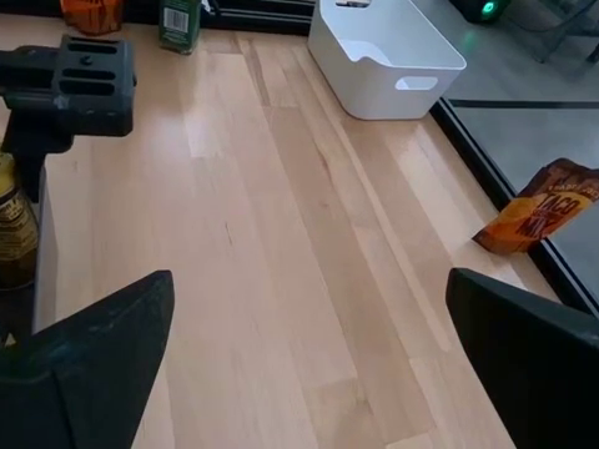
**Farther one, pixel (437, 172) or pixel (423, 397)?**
pixel (437, 172)

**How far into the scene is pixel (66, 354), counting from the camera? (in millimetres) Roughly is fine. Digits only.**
60

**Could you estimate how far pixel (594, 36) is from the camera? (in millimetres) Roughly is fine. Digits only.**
3380

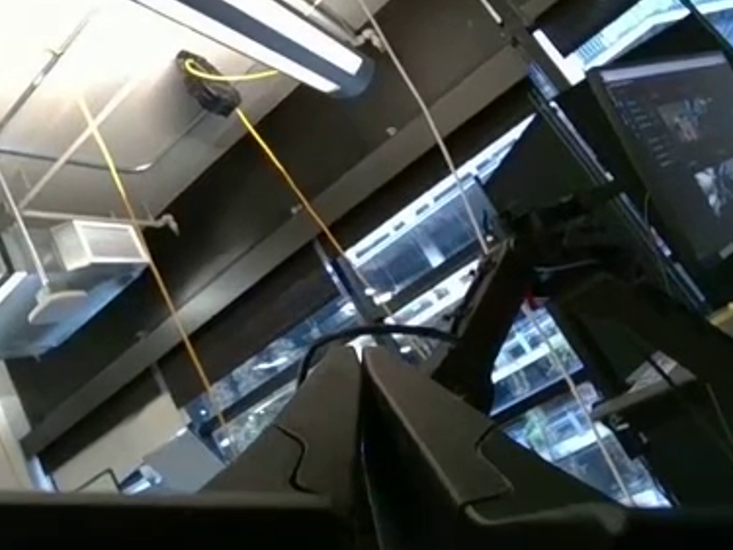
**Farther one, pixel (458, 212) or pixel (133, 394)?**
pixel (133, 394)

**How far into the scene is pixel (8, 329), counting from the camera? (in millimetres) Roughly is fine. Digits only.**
3891

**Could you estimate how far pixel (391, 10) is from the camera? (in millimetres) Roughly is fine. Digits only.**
3462

